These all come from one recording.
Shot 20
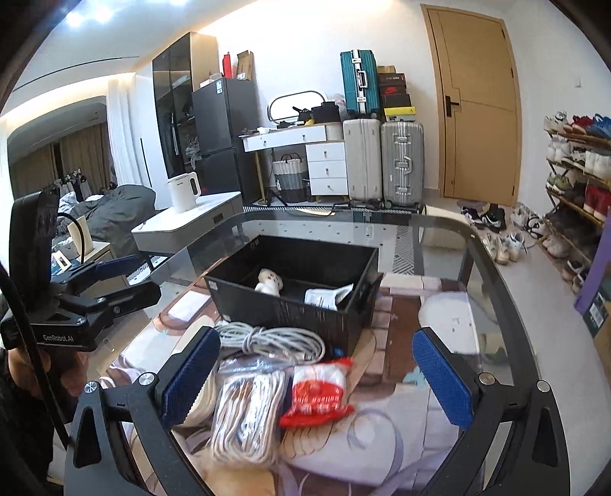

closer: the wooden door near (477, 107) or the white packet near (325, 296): the white packet
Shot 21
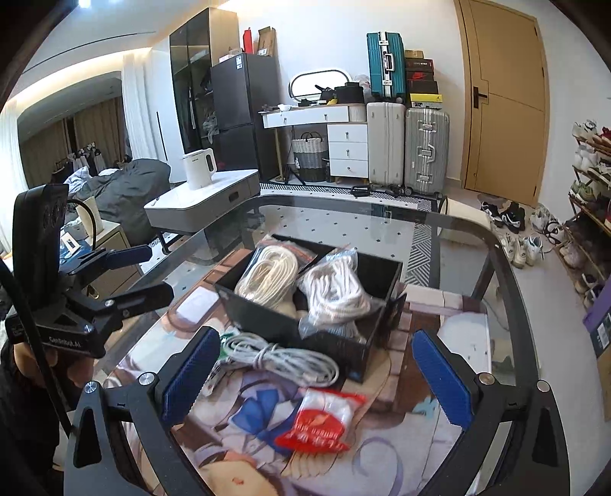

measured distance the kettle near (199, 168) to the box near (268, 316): 1.29 m
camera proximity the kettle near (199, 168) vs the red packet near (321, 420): the red packet
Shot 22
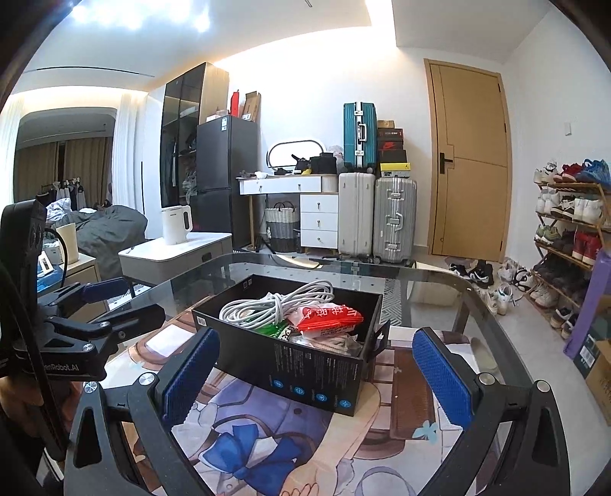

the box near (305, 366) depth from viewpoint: 0.17 m
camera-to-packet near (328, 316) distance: 0.19 m
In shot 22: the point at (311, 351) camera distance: 0.17 m
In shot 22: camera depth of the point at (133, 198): 2.66 m
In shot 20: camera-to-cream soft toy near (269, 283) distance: 0.31 m
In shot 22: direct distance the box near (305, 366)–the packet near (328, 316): 0.05 m
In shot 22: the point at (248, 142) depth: 2.22 m
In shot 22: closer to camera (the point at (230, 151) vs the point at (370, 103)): the point at (370, 103)
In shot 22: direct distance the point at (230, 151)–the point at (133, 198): 2.06 m
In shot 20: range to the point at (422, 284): 0.32 m
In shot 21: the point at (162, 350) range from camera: 0.25 m
